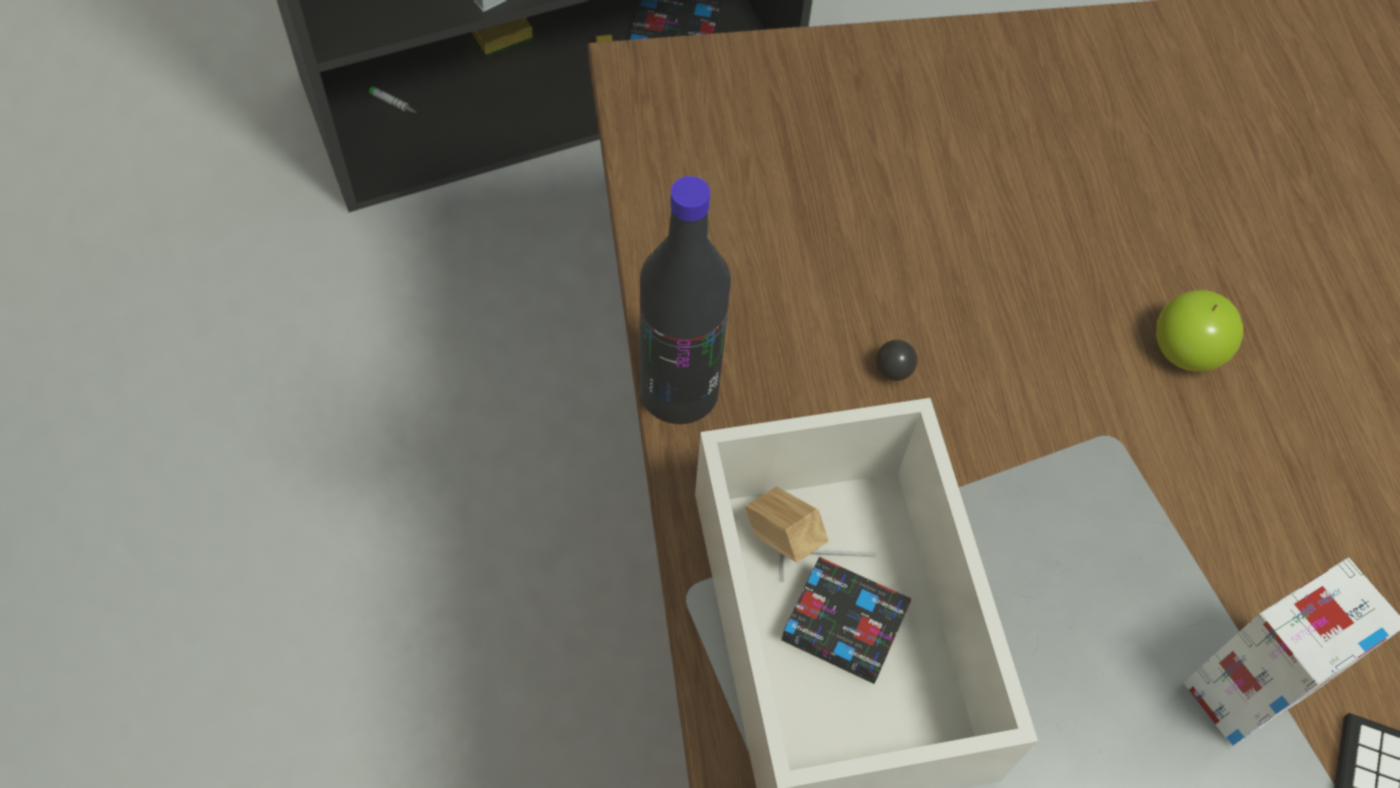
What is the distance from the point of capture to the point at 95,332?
2064mm

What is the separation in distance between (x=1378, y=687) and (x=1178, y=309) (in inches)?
14.87

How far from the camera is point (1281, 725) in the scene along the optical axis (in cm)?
116.5

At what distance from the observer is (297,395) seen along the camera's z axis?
2.024 meters

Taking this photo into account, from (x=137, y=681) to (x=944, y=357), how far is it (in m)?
1.159

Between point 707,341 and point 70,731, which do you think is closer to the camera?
point 707,341

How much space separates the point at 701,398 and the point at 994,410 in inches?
11.23

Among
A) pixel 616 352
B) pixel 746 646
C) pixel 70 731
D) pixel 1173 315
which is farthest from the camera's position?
pixel 616 352

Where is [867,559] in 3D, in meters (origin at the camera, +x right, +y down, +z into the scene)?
(0.149, 0.148, 1.222)

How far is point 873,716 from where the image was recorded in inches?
45.32

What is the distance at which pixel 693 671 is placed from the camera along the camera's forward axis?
116.8cm

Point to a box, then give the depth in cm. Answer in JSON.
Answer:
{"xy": [846, 620], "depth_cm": 116.3}

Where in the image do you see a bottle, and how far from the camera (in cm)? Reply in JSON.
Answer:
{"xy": [683, 312], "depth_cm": 112.4}

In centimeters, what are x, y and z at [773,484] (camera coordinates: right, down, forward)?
(6.6, 8.2, 123.6)

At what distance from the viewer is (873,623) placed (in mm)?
1163

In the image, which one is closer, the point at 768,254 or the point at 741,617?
the point at 741,617

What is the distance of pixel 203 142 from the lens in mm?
2252

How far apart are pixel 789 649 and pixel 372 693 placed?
828 millimetres

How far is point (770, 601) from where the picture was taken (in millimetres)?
1199
